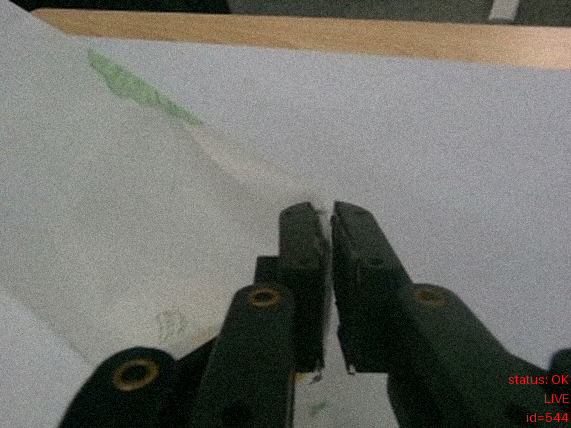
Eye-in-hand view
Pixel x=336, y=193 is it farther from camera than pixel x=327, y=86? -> no
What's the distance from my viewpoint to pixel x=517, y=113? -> 0.177 meters
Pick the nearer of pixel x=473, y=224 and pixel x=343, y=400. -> pixel x=343, y=400
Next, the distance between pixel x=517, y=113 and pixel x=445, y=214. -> 0.066 meters
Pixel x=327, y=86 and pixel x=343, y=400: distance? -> 0.159 meters
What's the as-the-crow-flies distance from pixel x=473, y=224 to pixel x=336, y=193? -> 0.058 meters
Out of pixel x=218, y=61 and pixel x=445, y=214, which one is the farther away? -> pixel x=218, y=61
